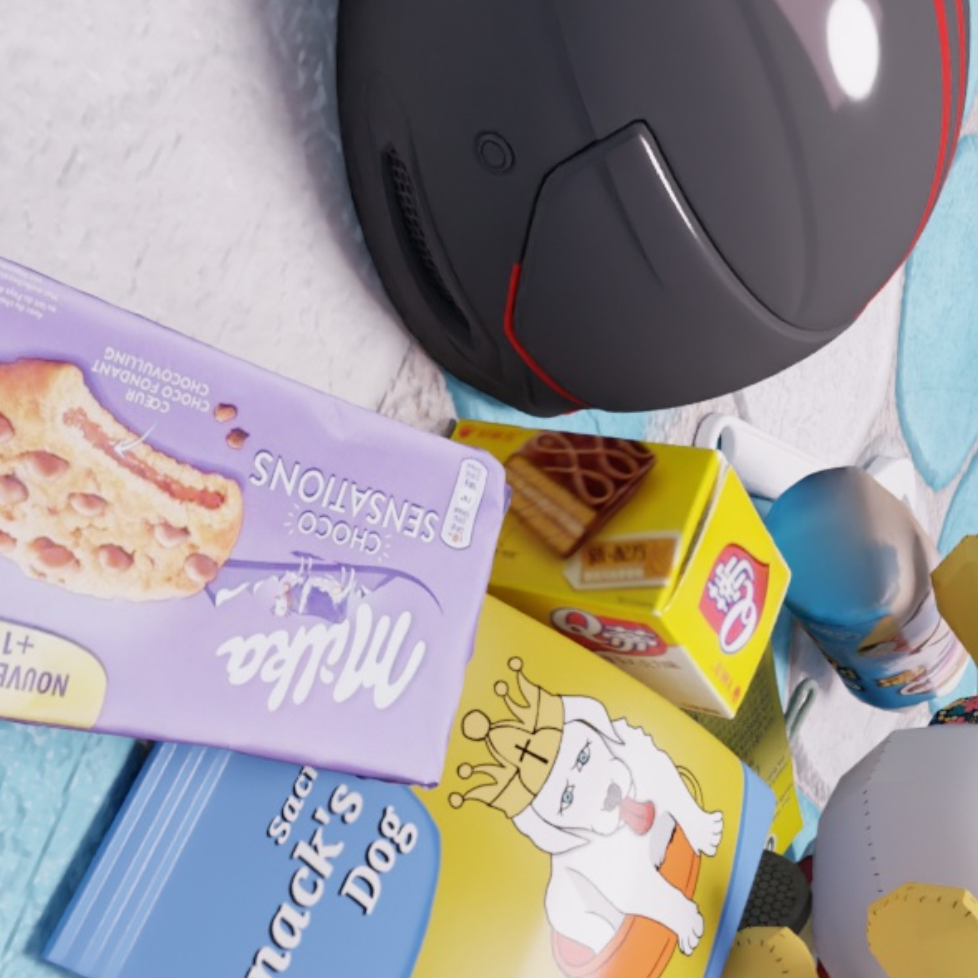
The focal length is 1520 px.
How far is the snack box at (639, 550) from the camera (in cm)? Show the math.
Edge pixels: (451, 430), (775, 625)
True size parallel to the image plane ≈ 13.0 cm
Size in the image = √((775 - 451)² + (625 - 430)²) = 378 px
Depth = focal length × true size / size in the image = 1520 × 13.0 / 378 = 52.3 cm
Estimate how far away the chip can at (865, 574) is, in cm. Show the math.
Edge pixels: (829, 468), (899, 709)
True size parallel to the image plane ≈ 12.7 cm
Size in the image = √((899 - 829)² + (709 - 468)²) = 251 px
Depth = focal length × true size / size in the image = 1520 × 12.7 / 251 = 76.9 cm
